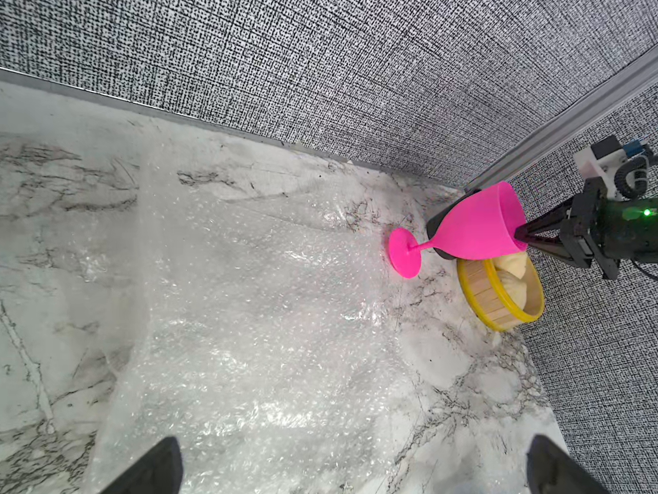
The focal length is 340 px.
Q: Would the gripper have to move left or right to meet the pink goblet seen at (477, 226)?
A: Right
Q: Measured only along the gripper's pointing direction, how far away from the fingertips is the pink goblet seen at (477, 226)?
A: 12.9 in
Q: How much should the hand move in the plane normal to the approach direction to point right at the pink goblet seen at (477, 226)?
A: 6.2 in right, 2.8 in down
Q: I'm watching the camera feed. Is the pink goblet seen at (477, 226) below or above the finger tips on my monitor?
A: Above
